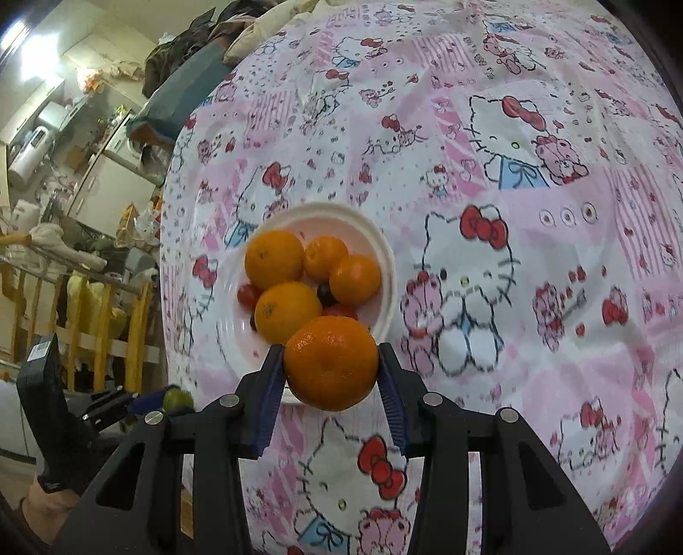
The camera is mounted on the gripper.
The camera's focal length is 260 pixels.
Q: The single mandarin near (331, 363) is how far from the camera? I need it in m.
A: Maybe 0.099 m.
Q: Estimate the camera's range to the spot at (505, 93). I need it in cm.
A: About 18.7 cm from the camera.
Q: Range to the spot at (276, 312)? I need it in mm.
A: Around 208 mm.
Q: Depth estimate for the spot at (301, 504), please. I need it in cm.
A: 17.9 cm.
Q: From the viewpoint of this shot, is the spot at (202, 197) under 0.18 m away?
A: no
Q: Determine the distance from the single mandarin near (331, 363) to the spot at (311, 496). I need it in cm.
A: About 17.9 cm apart.
